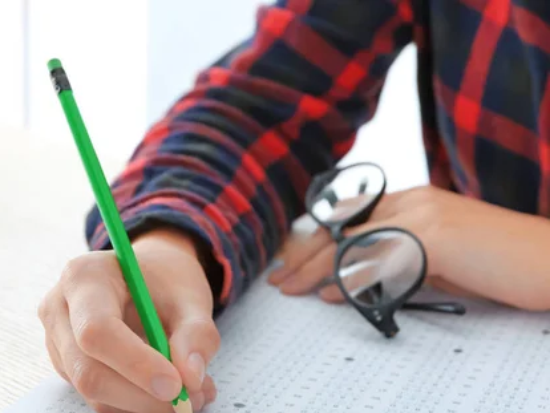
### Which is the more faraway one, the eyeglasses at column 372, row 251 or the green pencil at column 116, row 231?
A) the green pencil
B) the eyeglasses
B

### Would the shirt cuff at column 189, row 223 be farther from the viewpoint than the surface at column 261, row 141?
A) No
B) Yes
A

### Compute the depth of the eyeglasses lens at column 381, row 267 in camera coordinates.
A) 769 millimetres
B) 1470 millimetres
A

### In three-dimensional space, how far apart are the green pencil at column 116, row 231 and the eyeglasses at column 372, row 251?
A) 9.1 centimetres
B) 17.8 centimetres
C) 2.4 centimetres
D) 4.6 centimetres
B

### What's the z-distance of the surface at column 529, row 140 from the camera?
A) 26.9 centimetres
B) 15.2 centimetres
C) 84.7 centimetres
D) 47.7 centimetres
C

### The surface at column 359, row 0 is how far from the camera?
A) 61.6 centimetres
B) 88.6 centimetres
B

